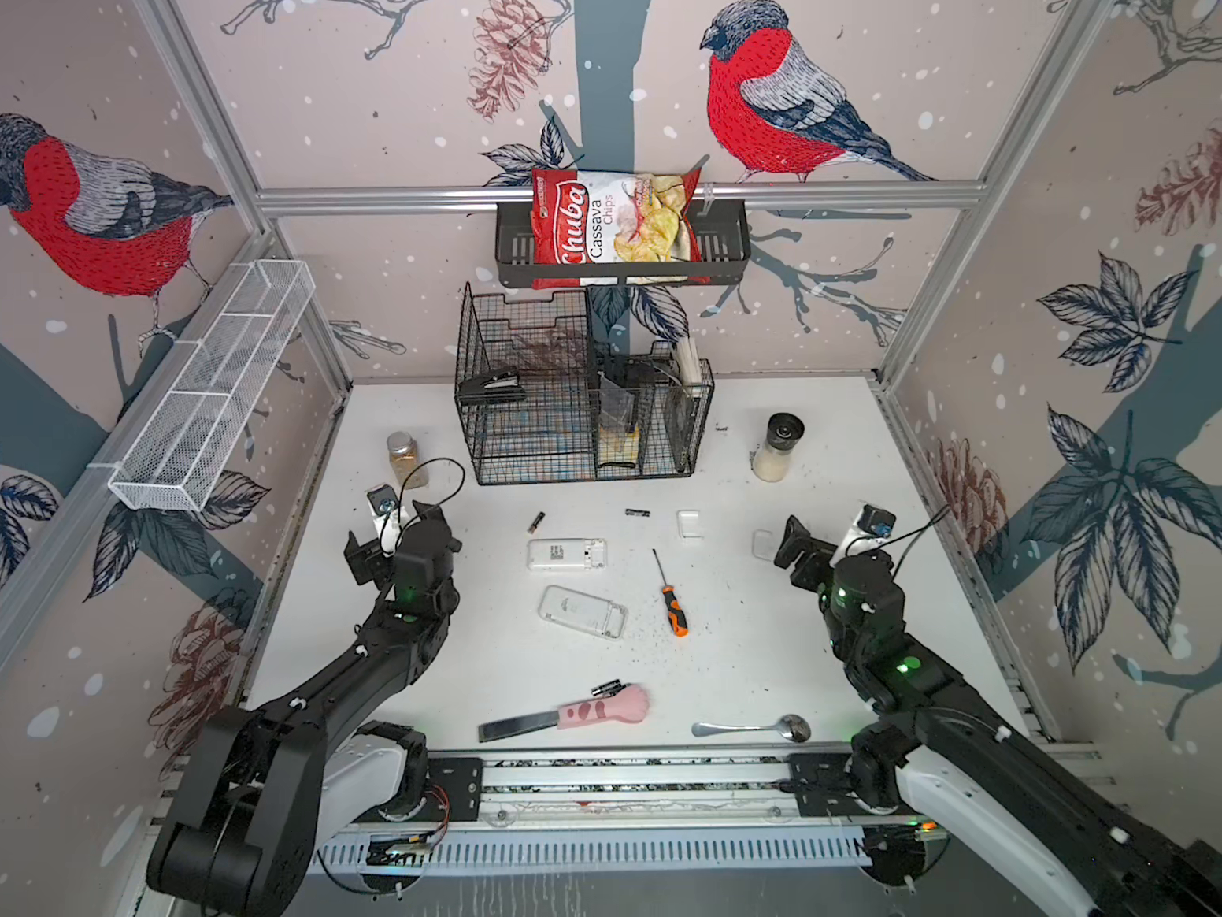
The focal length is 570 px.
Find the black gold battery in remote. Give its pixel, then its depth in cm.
(610, 688), 82.2 cm
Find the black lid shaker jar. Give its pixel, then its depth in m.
(783, 431), 0.992 m
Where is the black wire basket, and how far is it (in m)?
(531, 399), 0.887 m
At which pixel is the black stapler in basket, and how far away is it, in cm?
(493, 387), 91.1 cm
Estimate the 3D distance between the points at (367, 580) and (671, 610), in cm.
45.2
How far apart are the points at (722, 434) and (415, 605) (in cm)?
68.7
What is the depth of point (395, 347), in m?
1.219
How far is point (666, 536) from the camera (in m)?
0.983
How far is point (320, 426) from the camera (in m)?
1.201
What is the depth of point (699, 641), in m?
0.877
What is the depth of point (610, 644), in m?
0.874
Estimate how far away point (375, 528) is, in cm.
101.3
